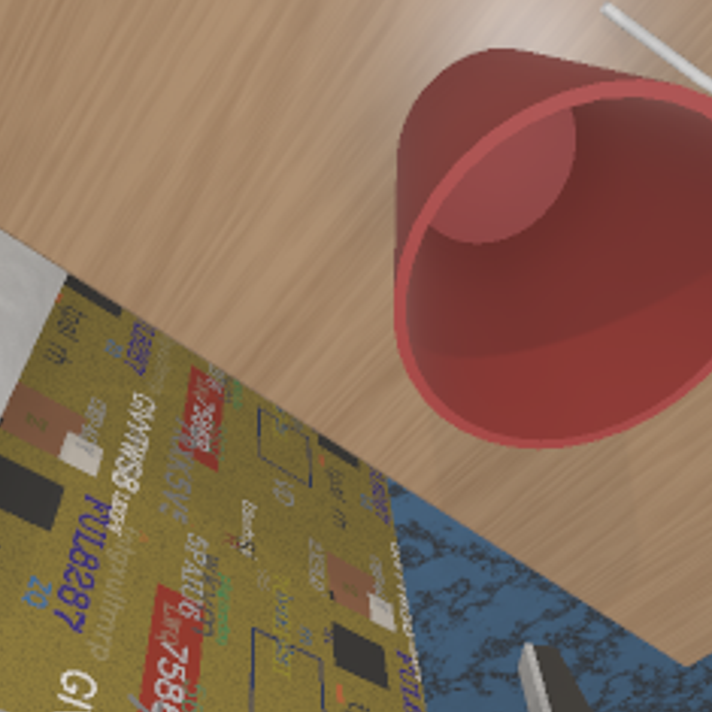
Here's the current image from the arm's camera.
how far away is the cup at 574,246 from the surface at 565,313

0.028 m

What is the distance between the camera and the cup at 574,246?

0.264 m

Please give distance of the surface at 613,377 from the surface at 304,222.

0.121 m

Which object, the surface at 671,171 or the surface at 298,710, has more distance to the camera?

The surface at 298,710

